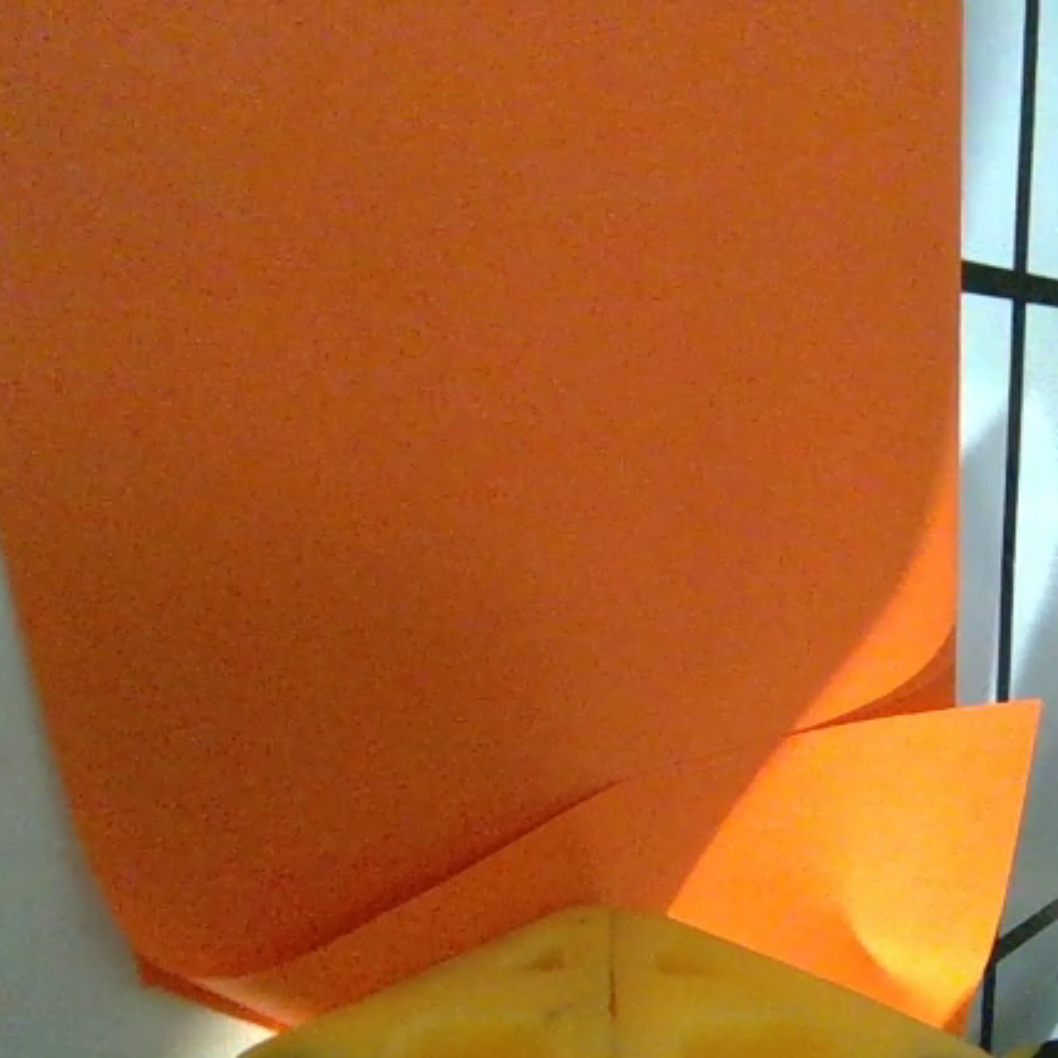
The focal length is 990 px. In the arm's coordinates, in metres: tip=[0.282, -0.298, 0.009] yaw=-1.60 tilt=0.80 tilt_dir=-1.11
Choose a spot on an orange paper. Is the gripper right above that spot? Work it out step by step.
Orange paper: at (458, 373)
Going straight down, the gripper lands at: (589, 954)
Gap right in the picture ≈ -0.015 m
Gap up in the picture ≈ 0.054 m
Picture right, in the arm's axes = (cos(yaw), sin(yaw)) = (cos(-1.60), sin(-1.60)) = (-0.029, -1.000)
Picture up, in the arm's axes = (-sin(yaw), cos(yaw)) = (1.000, -0.029)
Move = gap right · picture right + gap up · picture up = -0.015 · (-0.029, -1.000) + 0.054 · (1.000, -0.029) = (0.054, 0.013) m
New position = tip + move = (0.282, -0.298) + (0.054, 0.013) = (0.336, -0.285) m
Distance to move = √(0.054² + 0.013²) = 0.056 m
Lined up (within 0.02 m)? 0.056 ≥ 0.02, so no
